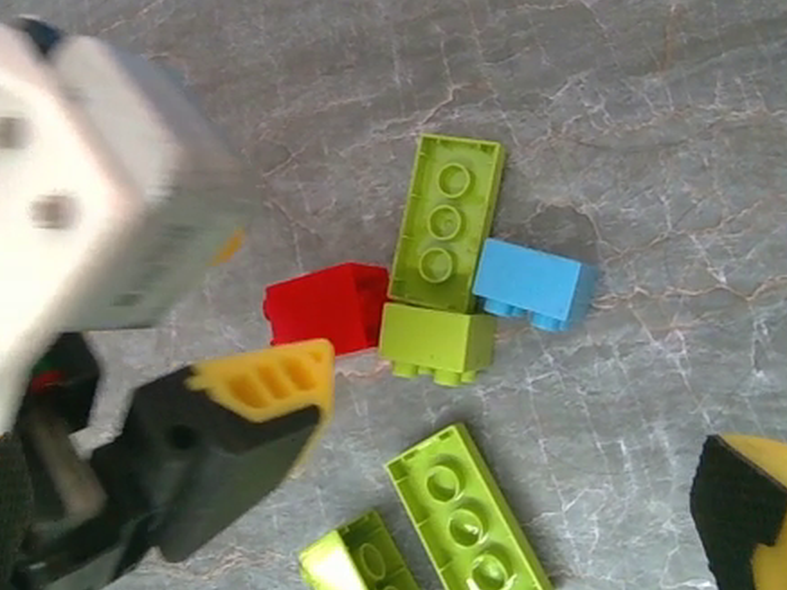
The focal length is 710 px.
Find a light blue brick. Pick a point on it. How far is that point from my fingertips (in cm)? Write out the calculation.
Where the fingertips would meet: at (359, 467), depth ~ 9.3 cm
Light blue brick: at (542, 288), depth ~ 22.2 cm
Ahead = object depth - fingertip depth = 22.2 - 9.3 = 12.9 cm
Right of the fingertips ~ 5.8 cm
Down from the fingertips ~ -0.8 cm
Total distance = sqrt(ahead**2 + right**2 + down**2) = sqrt(12.9**2 + 5.8**2 + (-0.8)**2) = 14.2 cm
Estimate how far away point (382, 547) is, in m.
0.259
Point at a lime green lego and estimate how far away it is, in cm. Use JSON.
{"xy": [490, 572], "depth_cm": 23.8}
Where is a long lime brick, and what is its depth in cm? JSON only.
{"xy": [454, 182], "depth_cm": 26.6}
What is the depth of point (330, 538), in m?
0.243
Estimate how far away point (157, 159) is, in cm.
11.4
